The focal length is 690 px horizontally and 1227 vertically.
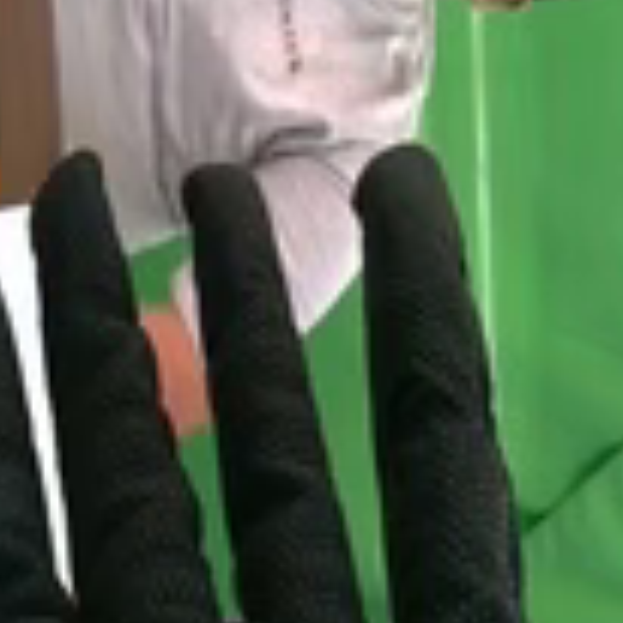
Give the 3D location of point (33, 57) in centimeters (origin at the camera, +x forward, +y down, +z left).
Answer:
(42.5, -9.2, 17.9)

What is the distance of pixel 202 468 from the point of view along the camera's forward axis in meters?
1.372

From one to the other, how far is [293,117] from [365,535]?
0.794m

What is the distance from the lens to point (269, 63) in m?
0.710

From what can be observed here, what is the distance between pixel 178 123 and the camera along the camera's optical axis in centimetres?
72.6

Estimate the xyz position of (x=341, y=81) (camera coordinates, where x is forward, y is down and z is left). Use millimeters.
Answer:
(725, -136, -30)

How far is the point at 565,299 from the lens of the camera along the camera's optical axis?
145.1cm

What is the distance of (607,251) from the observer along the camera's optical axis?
4.778 feet

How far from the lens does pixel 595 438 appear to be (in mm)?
1464

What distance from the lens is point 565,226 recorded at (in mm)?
1447

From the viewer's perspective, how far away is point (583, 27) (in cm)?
145.4

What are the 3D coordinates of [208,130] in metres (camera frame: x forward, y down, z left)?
(0.724, -0.109, 0.111)

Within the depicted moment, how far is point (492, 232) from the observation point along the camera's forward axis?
1435 mm
